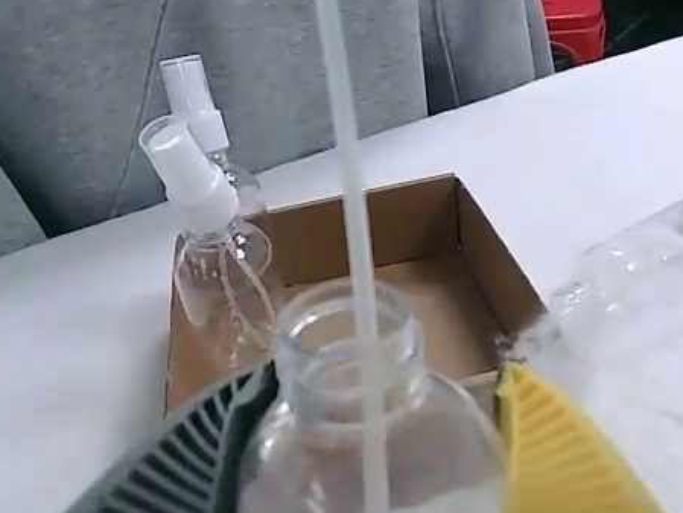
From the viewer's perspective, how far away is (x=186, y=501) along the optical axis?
0.090 meters

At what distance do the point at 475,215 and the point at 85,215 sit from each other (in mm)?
326

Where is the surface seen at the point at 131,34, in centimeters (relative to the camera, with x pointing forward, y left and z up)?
(47.9, 14.6, 15.5)

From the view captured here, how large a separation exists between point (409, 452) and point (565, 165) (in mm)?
395

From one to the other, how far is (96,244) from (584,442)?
464mm

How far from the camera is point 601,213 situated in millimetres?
412

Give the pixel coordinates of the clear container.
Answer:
(654, 253)

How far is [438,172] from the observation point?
0.493 meters

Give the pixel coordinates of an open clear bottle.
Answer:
[350,399]

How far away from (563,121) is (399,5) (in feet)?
0.507

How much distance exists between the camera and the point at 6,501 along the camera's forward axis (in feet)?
1.095

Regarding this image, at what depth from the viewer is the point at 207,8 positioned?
48.0cm

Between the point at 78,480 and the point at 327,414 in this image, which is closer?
the point at 327,414

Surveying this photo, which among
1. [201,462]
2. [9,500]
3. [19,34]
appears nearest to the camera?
[201,462]

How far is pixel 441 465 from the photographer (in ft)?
0.344

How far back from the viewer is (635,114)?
0.499 m

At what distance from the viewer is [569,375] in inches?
12.28

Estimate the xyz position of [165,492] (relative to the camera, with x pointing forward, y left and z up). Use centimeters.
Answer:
(9.1, 2.3, -3.1)
